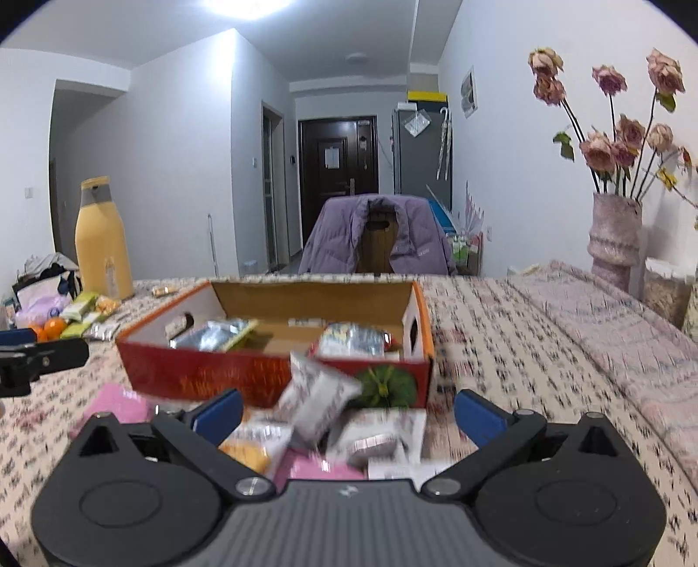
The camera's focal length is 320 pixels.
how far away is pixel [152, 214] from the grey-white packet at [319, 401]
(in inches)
129.1in
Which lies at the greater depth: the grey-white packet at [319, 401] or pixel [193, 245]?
pixel [193, 245]
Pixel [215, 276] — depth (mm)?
2856mm
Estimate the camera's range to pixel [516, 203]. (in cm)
135.5cm
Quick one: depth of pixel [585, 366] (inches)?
13.1in
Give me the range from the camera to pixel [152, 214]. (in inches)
104.9in
